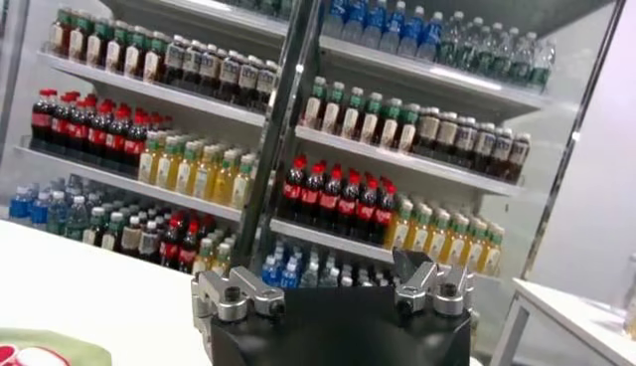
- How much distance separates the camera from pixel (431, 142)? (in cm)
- 122.6 centimetres
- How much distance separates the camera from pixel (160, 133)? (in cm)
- 123.5 centimetres
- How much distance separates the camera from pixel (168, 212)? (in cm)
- 141.7 centimetres
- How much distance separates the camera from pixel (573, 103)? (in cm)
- 109.1 centimetres
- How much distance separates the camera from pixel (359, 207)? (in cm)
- 122.1 centimetres
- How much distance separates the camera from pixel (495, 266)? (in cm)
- 122.4 centimetres
